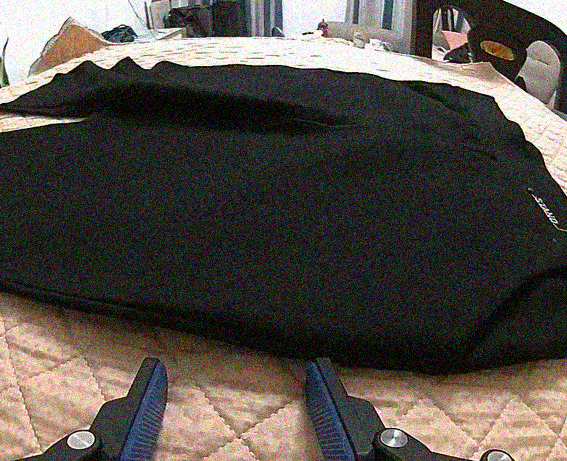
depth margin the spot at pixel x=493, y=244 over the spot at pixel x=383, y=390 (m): 0.046
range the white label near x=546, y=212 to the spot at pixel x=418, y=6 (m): 0.593
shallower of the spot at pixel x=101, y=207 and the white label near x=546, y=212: spot at pixel x=101, y=207
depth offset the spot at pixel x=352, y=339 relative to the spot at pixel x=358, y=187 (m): -0.064
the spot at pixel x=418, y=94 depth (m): 0.323
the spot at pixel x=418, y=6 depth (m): 0.593
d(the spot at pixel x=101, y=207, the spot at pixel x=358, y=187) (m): 0.123
